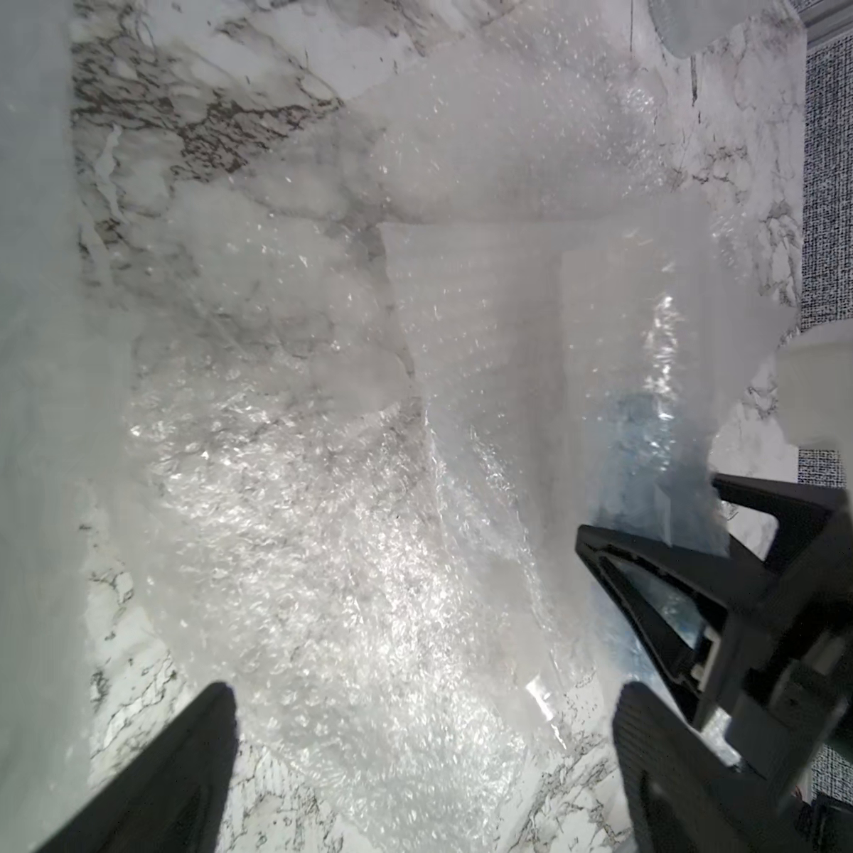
The bubble wrap seen at x=312, y=530 lies to the gripper's left.
In this image, the depth of the bubble wrap seen at x=312, y=530 is roughly 19.1 cm.
